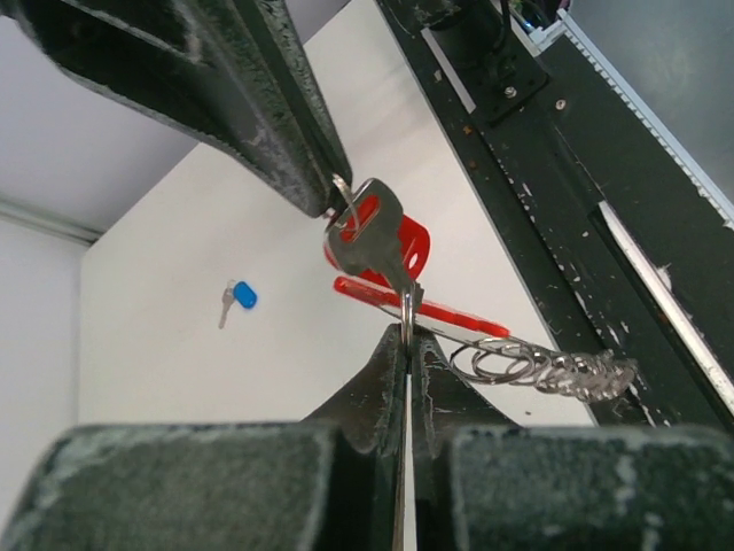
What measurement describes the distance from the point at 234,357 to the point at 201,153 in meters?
0.363

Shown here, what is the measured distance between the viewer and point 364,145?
58.9 centimetres

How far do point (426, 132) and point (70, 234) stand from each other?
753 millimetres

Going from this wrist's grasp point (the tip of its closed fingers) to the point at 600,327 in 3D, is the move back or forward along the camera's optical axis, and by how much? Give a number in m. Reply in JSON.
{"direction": "forward", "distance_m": 0.215}

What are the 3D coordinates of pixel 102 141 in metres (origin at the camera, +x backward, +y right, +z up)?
(-0.851, -0.431, 0.219)

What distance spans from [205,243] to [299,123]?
65.5 cm

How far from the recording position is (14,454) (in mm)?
719

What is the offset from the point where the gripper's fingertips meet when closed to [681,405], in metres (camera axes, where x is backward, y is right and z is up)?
(-0.168, 0.203, -0.071)

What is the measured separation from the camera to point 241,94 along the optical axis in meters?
0.105

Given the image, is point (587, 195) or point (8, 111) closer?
point (587, 195)

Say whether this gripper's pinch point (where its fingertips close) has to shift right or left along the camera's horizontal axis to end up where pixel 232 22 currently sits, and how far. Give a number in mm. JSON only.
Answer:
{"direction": "left", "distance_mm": 39}

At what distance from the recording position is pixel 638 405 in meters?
0.336

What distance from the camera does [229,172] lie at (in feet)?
2.440

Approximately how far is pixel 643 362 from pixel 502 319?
11.8 centimetres

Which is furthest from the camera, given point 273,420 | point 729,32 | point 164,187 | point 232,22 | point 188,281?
point 164,187

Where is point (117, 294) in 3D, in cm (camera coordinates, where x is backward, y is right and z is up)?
(-83.6, -40.0, -3.1)

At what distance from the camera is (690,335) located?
32.3 centimetres

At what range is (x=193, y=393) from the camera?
64.7cm

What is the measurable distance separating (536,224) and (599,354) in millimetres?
124

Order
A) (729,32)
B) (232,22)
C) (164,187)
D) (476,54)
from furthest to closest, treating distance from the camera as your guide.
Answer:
1. (164,187)
2. (476,54)
3. (729,32)
4. (232,22)

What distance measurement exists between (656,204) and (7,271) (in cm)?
94.3

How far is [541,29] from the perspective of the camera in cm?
47.3

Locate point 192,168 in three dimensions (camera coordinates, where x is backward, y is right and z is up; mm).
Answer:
(-811, -275, 170)

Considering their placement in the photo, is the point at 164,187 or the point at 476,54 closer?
the point at 476,54

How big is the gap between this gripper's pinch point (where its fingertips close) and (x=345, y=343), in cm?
37.4

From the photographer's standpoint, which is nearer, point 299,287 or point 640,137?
point 640,137

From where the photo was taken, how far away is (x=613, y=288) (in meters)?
0.365
